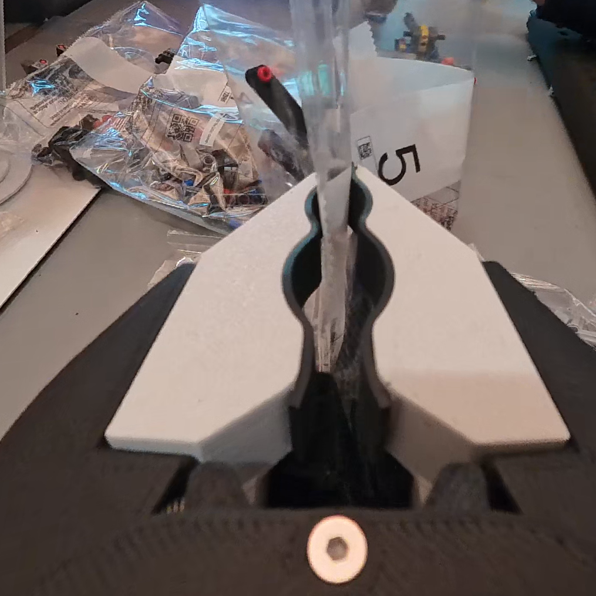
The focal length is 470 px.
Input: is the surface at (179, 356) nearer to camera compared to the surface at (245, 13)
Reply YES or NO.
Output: YES
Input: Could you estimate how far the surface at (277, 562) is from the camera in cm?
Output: approx. 5.4 centimetres
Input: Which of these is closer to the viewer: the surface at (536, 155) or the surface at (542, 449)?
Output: the surface at (542, 449)
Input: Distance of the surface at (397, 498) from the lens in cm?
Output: approx. 18.7 centimetres
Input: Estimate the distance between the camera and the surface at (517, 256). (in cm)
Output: approx. 27.1 centimetres
